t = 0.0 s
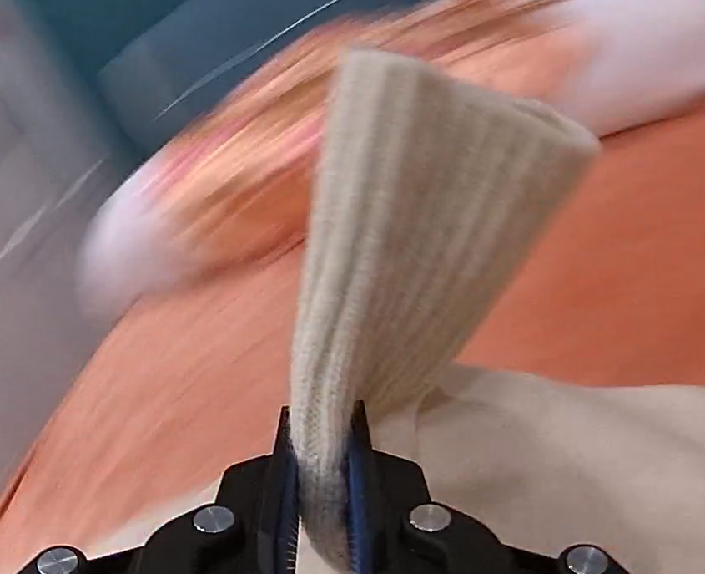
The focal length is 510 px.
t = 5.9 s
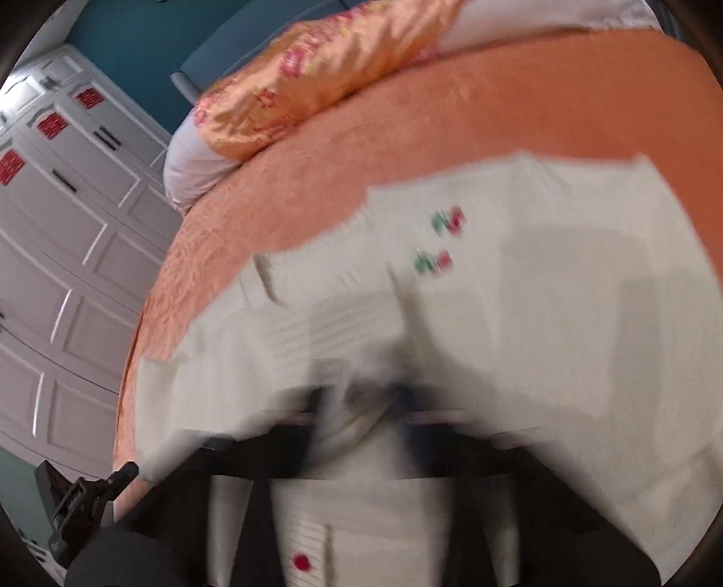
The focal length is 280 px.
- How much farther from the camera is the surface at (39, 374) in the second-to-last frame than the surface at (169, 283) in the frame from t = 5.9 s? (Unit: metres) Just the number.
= 0.86
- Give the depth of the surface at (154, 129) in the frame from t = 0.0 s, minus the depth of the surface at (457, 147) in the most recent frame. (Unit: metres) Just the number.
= 1.50
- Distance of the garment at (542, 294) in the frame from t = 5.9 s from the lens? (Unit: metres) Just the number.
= 0.11
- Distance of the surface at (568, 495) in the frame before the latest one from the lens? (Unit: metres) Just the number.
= 0.19
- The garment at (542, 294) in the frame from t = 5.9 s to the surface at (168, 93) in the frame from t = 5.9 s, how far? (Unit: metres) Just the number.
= 2.04
